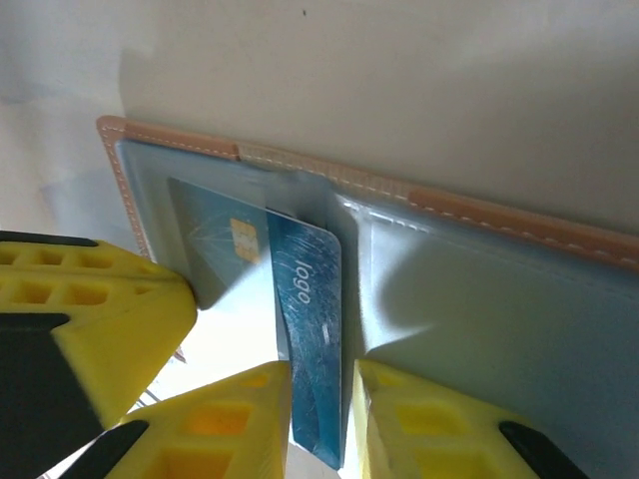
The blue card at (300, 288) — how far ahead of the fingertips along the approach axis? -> 0.008 metres
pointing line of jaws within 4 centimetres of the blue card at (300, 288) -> yes
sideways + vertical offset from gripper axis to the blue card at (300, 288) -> left by 0.006 metres and up by 0.021 metres
